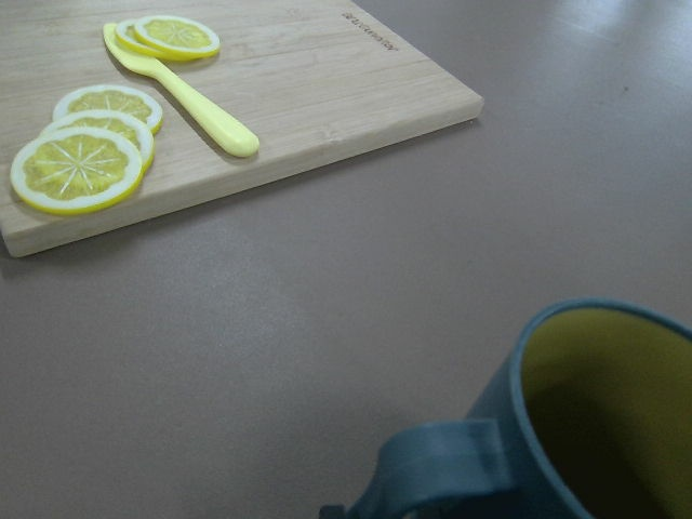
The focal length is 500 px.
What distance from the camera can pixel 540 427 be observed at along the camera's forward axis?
0.17 m

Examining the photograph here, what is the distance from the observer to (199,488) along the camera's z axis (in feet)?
0.60

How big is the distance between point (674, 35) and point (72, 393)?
0.75 metres

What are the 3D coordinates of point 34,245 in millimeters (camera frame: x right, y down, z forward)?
(-145, -8, 233)

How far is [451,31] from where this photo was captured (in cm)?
50.5

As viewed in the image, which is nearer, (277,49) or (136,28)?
(136,28)

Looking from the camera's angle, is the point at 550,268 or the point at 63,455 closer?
the point at 63,455

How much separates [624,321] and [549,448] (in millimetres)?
60

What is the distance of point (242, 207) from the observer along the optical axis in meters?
0.28

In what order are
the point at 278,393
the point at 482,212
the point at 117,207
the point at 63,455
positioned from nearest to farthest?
1. the point at 63,455
2. the point at 278,393
3. the point at 117,207
4. the point at 482,212

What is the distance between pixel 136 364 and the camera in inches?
8.31

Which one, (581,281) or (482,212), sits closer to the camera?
(581,281)

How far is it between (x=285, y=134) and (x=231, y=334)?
139 mm

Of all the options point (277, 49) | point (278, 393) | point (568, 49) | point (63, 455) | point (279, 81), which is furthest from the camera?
point (568, 49)

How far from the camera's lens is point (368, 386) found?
0.22m

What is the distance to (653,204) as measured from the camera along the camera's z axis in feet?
1.19

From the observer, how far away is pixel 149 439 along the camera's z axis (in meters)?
0.19

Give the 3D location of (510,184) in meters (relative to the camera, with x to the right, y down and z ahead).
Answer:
(0.113, -0.054, 0.348)

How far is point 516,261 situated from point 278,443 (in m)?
0.17

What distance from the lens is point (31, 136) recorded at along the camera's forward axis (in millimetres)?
267

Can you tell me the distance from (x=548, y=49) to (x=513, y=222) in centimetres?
30.0

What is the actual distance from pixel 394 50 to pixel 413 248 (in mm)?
212

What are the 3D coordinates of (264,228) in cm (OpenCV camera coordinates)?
(-4.5, -1.9, 27.7)
